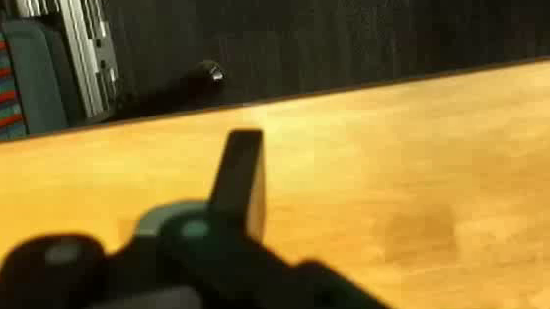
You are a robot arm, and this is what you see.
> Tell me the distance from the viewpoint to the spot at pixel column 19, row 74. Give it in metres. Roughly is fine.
1.29
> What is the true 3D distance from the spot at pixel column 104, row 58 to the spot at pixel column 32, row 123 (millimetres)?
179
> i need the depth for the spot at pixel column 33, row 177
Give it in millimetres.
612
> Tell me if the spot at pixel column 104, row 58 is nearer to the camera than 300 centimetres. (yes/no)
yes
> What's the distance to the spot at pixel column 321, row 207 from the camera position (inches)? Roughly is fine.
22
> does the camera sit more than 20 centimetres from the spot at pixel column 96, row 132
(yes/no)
yes
